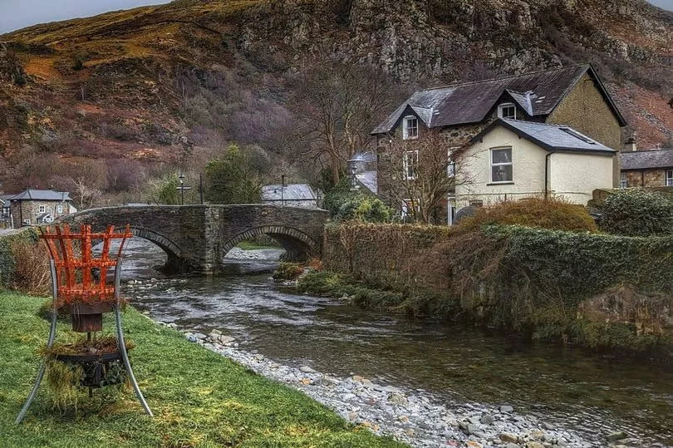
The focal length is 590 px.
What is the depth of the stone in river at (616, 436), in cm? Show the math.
Edges: (605, 439), (626, 433)
Real size ≈ 31.3 cm
Size in pixels = √((626 − 605)² + (439 − 433)²) = 22 px
Depth = focal length × real size ÷ size in pixels = 590 × 31.3 ÷ 22 = 839.4 cm
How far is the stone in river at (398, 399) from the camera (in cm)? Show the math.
Edges: (387, 397), (408, 401)
Real size ≈ 36.1 cm
Size in pixels = √((408 − 387)² + (401 − 397)²) = 21 px
Depth = focal length × real size ÷ size in pixels = 590 × 36.1 ÷ 21 = 1014.2 cm
